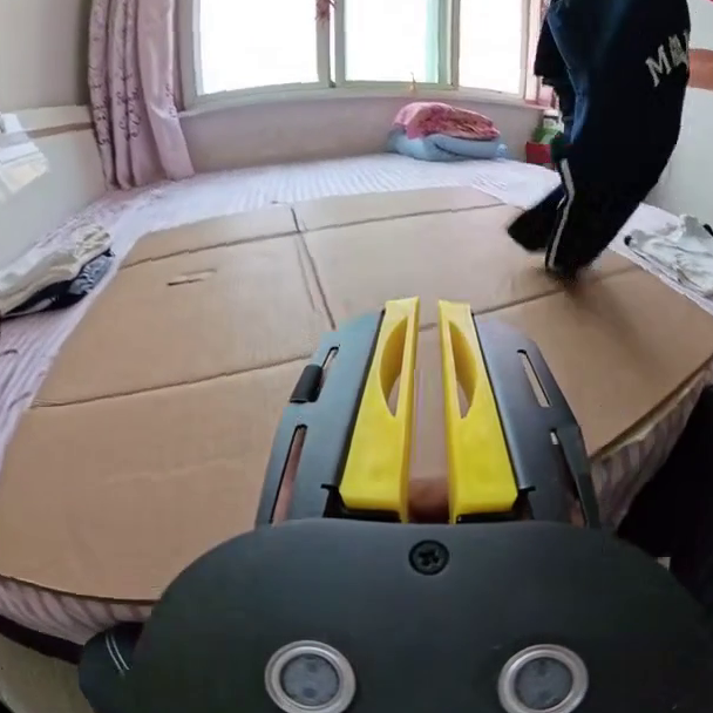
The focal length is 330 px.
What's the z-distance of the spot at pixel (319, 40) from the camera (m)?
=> About 1.77 metres.
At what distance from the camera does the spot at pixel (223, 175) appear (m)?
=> Depth: 1.85 metres.
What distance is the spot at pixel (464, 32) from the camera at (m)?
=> Roughly 1.86 metres.
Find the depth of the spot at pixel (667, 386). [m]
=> Roughly 0.33 metres.
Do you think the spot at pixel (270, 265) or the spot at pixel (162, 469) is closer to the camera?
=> The spot at pixel (162, 469) is closer.
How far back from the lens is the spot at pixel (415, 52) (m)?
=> Roughly 1.99 metres.
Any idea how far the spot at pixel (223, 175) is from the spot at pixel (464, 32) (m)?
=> It's about 2.45 metres.
